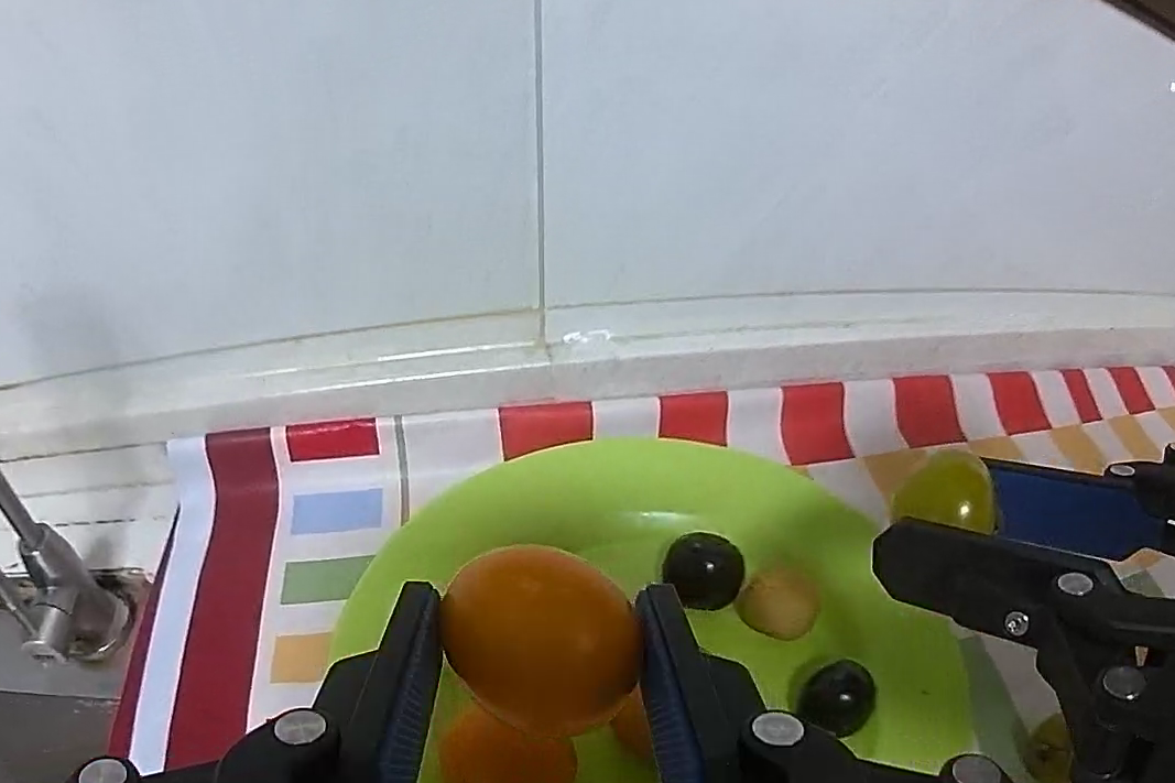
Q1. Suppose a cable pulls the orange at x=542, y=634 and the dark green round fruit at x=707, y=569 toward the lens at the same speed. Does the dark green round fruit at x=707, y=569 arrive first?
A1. No.

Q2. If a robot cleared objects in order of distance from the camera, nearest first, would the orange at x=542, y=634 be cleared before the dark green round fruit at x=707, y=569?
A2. Yes.

